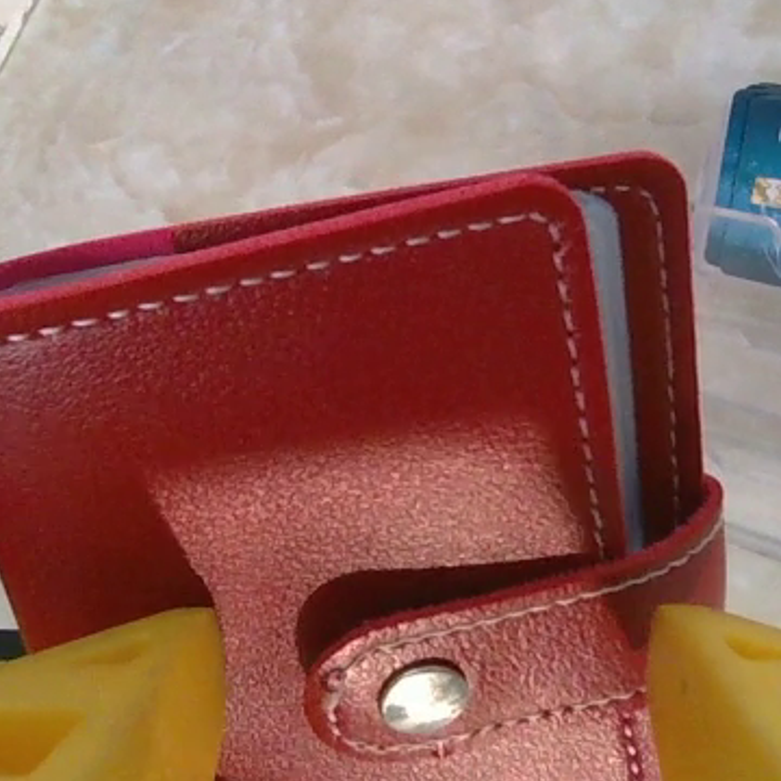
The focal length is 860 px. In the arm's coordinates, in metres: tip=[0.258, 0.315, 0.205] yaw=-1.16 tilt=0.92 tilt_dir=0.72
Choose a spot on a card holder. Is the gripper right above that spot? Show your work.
Card holder: pixel (306, 426)
Going straight down, the gripper lands at: (440, 648)
Offset right in the image ~ -0.006 m
Offset up in the image ~ 0.020 m
Image right, in the arm's axes = (cos(yaw), sin(yaw)) = (cos(-1.16), sin(-1.16)) = (0.399, -0.917)
Image up, in the arm's axes = (-sin(yaw), cos(yaw)) = (0.917, 0.399)
Move = offset right * image right + offset up * image up = -0.006 * (0.399, -0.917) + 0.020 * (0.917, 0.399) = (0.016, 0.013) m
Target = tip + move = (0.258, 0.315) + (0.016, 0.013) = (0.274, 0.328) m
Length of the move = sqrt(0.016**2 + 0.013**2) = 0.021 m
Lined up (within 0.02 m)? 0.021 >= 0.02, so no
